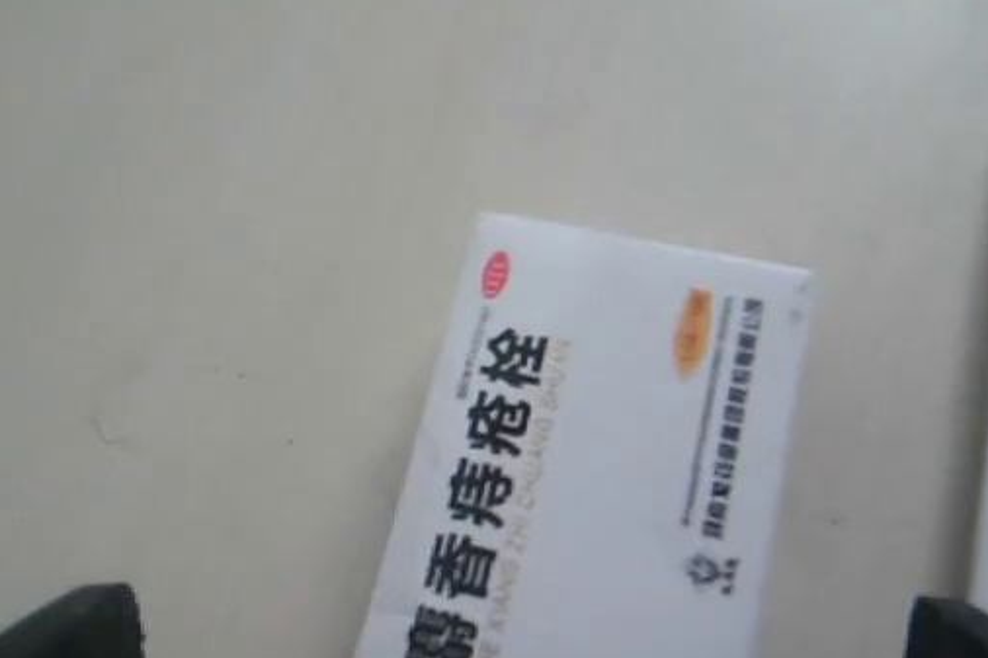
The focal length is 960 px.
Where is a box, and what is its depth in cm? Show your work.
Position in the image: (588, 563)
Endpoints: (383, 563), (754, 620)
Apparent span = sqrt((754 - 383)^2 + (620 - 563)^2) = 375 px
Real span ≈ 5.3 cm
Distance = focal length * real span / apparent span = 960 * 5.3 / 375 = 13.6 cm
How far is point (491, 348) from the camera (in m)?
0.147
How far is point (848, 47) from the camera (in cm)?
20.6
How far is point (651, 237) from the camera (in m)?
0.197
